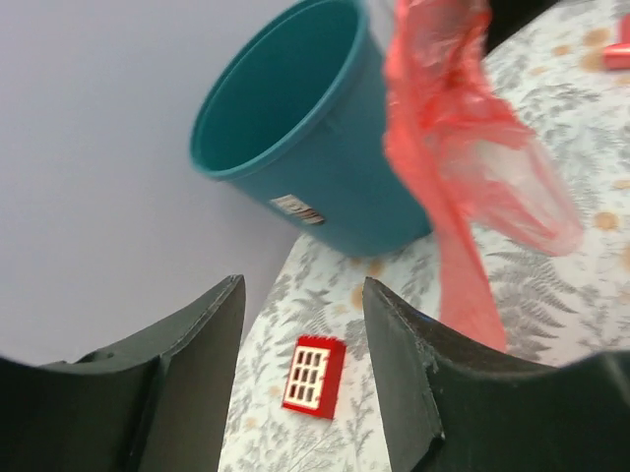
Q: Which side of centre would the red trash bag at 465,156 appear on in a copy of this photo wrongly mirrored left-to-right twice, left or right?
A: Right
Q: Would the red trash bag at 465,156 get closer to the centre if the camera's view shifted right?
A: Yes
